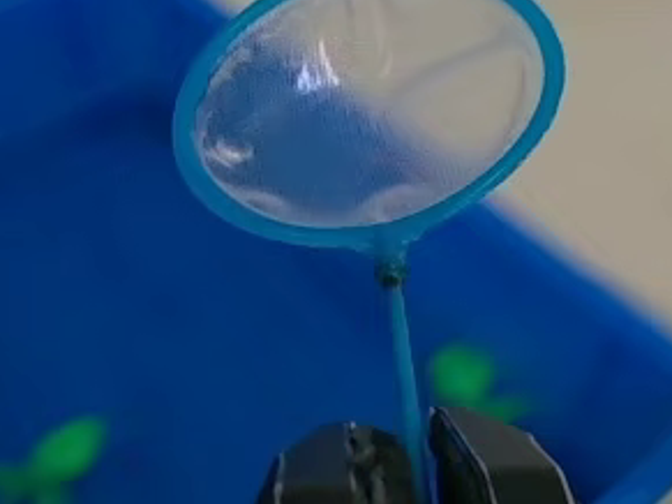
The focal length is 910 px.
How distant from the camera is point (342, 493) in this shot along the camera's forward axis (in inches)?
2.74

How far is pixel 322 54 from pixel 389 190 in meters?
0.04

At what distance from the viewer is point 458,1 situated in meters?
0.19

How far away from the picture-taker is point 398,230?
0.566ft

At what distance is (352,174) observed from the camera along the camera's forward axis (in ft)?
0.60

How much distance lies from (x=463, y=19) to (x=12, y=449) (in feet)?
0.61

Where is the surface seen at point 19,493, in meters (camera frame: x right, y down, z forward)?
(-0.094, 0.072, 0.265)

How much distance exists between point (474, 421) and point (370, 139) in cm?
11.2

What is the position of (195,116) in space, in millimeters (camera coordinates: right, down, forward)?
(-29, -27, 190)

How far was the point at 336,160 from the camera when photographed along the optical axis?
0.19m

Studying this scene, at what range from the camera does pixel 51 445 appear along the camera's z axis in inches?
10.73

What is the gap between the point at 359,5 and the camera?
0.658 ft

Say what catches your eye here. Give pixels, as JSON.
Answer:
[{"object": "net", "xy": [368, 102]}]

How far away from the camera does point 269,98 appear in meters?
0.20

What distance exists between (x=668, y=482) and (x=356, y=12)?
5.16 inches
